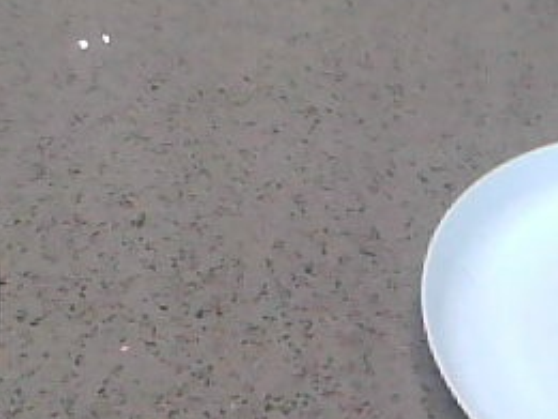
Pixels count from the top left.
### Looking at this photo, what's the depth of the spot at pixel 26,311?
Roughly 16 in.

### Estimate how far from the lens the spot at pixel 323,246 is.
Roughly 16 in.

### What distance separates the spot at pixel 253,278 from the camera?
Roughly 16 in.

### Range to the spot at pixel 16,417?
Roughly 14 in.

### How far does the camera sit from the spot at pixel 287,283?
Roughly 16 in.

